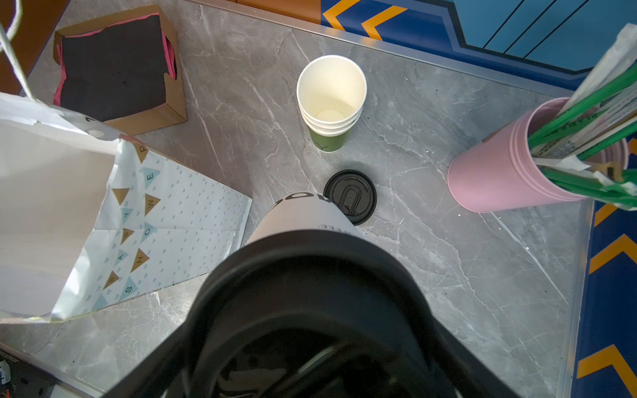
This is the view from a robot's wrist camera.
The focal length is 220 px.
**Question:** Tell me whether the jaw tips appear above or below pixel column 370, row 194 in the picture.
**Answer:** below

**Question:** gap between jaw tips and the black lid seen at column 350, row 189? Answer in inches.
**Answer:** 11.1

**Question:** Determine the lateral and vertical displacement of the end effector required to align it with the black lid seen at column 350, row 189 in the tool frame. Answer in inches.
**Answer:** 2.4 to the right, 2.7 down

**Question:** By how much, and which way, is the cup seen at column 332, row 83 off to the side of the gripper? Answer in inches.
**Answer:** 1.0 to the right

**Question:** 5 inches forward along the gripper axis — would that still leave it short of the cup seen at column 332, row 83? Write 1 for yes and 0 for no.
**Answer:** 1

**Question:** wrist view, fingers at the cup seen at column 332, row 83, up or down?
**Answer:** up

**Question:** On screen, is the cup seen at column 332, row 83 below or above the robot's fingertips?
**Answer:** above

